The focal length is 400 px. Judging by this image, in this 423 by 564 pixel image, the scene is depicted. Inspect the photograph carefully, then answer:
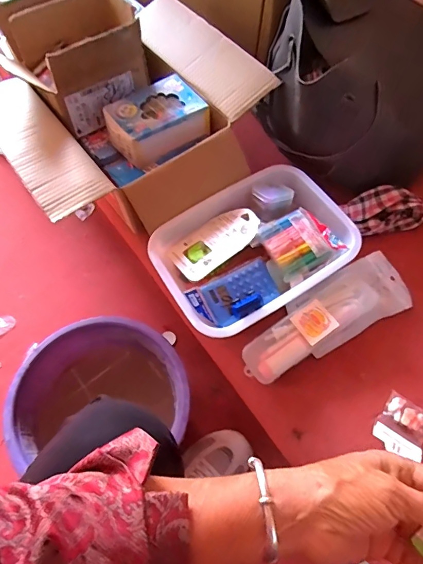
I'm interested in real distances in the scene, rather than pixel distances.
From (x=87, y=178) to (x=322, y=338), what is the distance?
0.425 m

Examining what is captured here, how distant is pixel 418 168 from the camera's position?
730 millimetres

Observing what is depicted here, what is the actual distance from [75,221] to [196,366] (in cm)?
46.0

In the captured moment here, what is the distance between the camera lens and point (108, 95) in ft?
2.332

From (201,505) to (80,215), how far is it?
2.719 feet

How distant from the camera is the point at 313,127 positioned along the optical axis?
61.3 centimetres

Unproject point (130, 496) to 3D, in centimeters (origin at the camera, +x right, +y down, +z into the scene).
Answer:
(-5.0, 13.3, 25.0)

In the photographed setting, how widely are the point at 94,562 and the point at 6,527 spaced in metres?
0.056

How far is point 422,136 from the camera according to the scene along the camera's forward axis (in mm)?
695

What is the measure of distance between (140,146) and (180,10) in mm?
294

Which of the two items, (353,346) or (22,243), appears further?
(22,243)

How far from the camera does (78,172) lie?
2.054 ft

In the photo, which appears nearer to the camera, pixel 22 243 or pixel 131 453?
pixel 131 453

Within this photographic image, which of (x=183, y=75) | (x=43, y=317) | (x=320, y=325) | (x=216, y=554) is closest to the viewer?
(x=216, y=554)

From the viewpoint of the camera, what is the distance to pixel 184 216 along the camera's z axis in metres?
0.664

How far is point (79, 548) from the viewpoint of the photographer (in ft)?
0.769

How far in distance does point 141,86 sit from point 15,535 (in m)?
0.719

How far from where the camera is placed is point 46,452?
1.052 feet

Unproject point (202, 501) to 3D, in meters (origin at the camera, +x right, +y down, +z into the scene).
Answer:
(-0.006, 0.140, 0.258)

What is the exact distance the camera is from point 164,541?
0.800ft

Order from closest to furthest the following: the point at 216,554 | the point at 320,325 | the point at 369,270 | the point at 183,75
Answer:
the point at 216,554
the point at 320,325
the point at 369,270
the point at 183,75

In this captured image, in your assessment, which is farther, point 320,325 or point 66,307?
point 66,307

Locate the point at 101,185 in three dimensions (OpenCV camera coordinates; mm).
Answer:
(-166, -145, 607)
